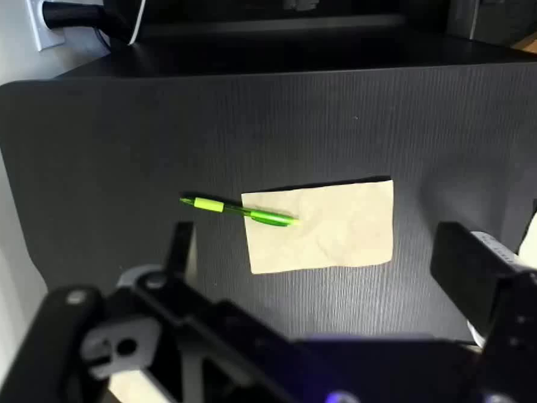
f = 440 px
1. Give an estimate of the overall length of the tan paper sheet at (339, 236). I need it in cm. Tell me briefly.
16.5 centimetres, roughly.
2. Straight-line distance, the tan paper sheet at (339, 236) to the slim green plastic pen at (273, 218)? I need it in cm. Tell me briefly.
Roughly 8.2 centimetres.
